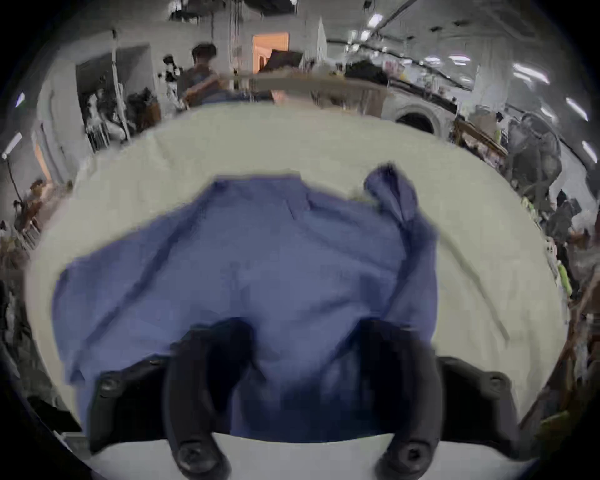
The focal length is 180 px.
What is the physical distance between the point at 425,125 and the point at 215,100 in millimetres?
1590

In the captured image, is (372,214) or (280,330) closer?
(280,330)

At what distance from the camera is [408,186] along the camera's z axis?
0.187 meters

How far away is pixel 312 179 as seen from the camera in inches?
7.90

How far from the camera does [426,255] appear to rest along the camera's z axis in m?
0.151

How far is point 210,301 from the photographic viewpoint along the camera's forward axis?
0.132m

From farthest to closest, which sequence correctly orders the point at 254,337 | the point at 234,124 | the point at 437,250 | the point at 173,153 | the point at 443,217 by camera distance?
the point at 234,124 > the point at 173,153 > the point at 443,217 > the point at 437,250 > the point at 254,337

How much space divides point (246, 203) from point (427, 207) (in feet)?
0.723

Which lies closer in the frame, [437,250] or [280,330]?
[280,330]

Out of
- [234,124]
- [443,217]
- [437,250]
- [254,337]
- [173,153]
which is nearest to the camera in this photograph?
[254,337]

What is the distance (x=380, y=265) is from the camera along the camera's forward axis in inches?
6.15

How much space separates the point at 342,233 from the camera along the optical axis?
17.7 cm

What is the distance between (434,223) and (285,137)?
0.919ft

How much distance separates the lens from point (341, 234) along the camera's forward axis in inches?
6.96

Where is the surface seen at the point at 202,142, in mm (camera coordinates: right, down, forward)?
(-191, -194, 281)

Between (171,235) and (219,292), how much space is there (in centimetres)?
8.7

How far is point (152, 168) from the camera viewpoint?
8.78 inches

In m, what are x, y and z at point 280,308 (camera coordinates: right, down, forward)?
(-0.015, 0.052, 0.130)

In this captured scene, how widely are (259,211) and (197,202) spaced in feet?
0.248

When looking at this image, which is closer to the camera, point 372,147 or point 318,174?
point 318,174

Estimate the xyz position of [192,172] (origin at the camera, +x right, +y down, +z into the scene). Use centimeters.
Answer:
(-14.9, -9.5, 20.7)

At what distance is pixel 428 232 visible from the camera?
0.537 feet

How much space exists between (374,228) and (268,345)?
0.501ft
